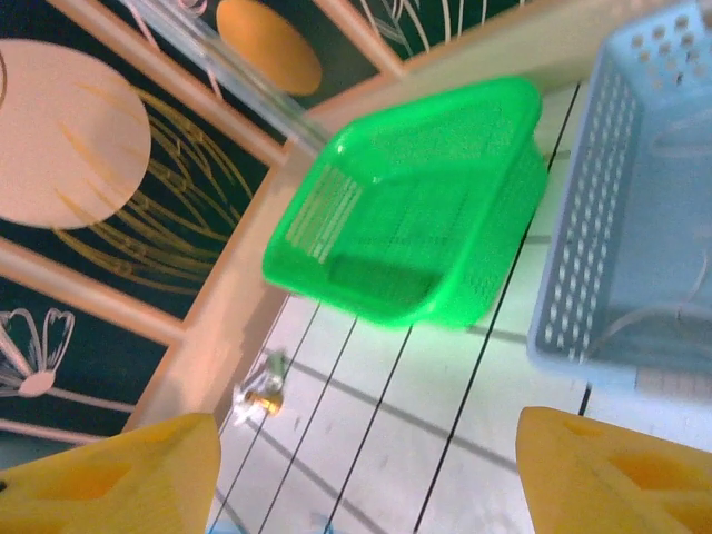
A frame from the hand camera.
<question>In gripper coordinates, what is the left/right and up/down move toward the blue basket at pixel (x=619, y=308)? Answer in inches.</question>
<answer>7.7 inches right, 3.9 inches down</answer>
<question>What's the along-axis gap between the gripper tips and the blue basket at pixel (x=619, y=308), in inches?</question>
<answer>about 8.4 inches</answer>
